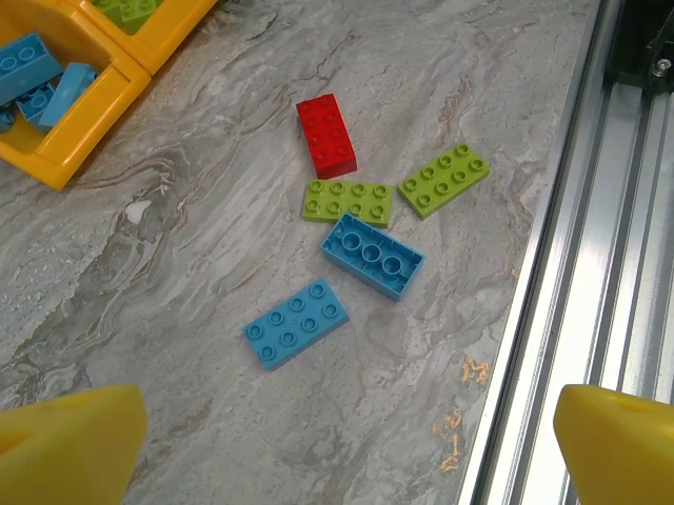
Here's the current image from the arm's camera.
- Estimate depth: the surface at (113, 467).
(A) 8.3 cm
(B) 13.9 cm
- (A) 8.3 cm
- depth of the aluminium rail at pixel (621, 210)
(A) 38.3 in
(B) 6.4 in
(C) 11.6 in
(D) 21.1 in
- (C) 11.6 in
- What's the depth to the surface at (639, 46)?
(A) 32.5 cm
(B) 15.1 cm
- (A) 32.5 cm
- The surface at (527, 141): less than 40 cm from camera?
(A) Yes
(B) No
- (A) Yes
